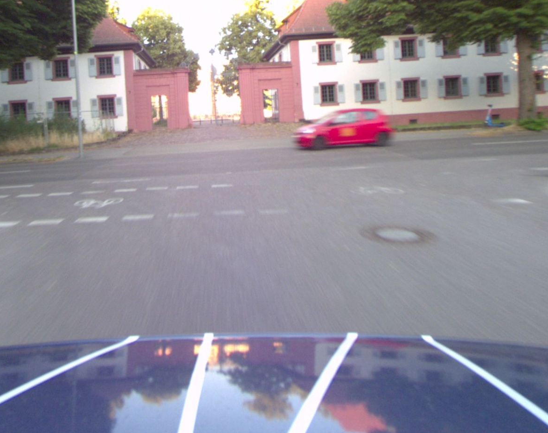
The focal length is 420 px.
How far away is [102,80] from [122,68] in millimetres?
1693

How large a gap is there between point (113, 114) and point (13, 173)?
627 inches

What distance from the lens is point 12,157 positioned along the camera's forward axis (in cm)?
1961

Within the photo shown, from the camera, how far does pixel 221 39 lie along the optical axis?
45.6m

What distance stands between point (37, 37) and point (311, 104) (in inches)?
747

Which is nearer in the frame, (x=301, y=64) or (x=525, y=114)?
(x=525, y=114)

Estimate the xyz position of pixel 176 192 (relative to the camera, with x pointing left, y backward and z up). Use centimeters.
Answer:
(218, -934, 52)

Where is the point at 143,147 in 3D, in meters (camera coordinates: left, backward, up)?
(6.71, -20.95, 3.46)

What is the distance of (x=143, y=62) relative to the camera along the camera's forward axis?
32.6m

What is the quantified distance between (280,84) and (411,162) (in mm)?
19619

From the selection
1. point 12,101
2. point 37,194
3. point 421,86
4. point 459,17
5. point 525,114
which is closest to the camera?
point 37,194

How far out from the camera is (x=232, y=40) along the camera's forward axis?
45.1 metres

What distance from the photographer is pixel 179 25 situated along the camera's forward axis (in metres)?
43.3

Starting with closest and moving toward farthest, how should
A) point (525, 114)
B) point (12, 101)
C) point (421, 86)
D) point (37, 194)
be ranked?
point (37, 194) < point (525, 114) < point (12, 101) < point (421, 86)

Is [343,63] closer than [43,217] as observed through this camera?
No

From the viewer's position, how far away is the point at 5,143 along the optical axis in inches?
846

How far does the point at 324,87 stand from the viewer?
30.7 meters

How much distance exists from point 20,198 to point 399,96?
92.6ft

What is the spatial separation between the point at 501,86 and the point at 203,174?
2938 cm

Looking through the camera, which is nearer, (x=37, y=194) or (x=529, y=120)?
(x=37, y=194)

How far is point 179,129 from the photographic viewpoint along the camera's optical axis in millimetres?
29402

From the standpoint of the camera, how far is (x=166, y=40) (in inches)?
1688

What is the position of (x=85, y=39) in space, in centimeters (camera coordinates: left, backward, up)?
(990, -1986, 910)
